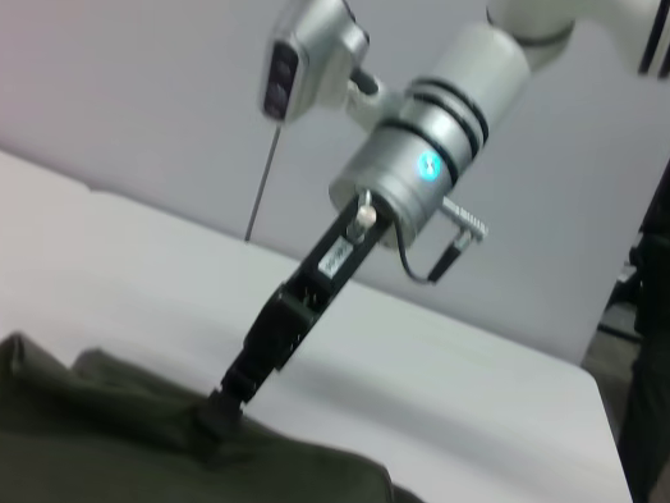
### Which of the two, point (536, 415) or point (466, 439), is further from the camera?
Point (536, 415).

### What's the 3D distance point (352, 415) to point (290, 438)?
Around 97 mm.

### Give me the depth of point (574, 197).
Around 800 mm.

